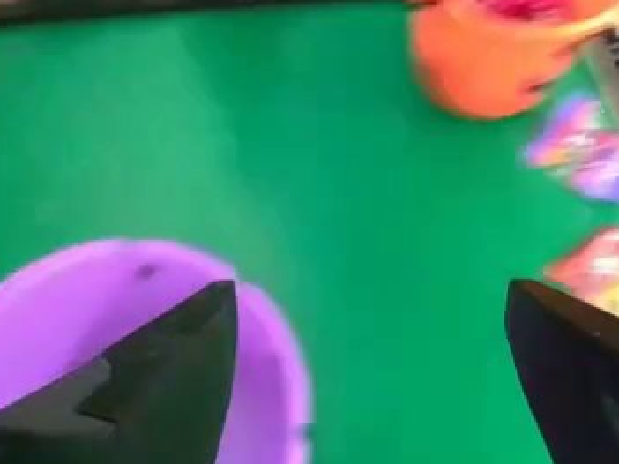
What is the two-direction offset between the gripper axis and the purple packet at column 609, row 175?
right 22 centimetres; down 8 centimetres
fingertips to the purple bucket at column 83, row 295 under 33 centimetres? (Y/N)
Y
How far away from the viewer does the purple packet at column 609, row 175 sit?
46 centimetres
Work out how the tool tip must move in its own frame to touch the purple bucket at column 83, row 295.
left 15 centimetres; down 10 centimetres; forward 18 centimetres
